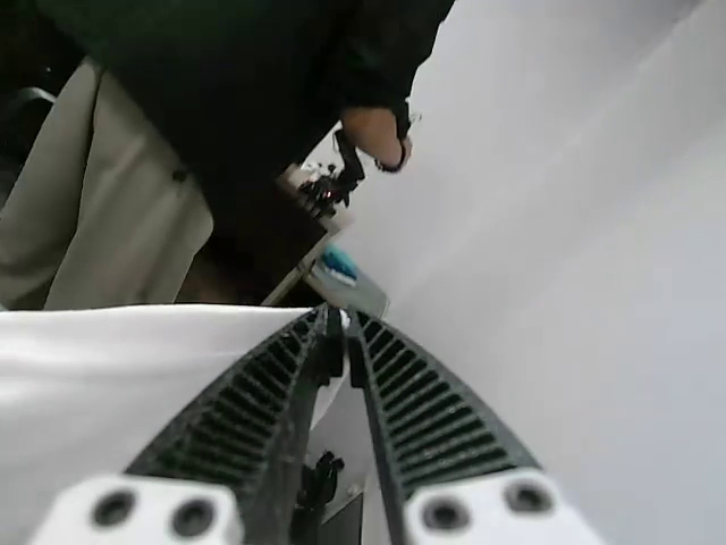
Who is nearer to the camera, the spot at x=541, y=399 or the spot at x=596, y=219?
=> the spot at x=541, y=399
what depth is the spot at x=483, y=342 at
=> 50.0 inches
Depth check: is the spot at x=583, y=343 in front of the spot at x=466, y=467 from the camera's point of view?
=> no
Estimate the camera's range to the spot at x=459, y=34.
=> 64.5 inches
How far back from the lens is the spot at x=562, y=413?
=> 37.3 inches
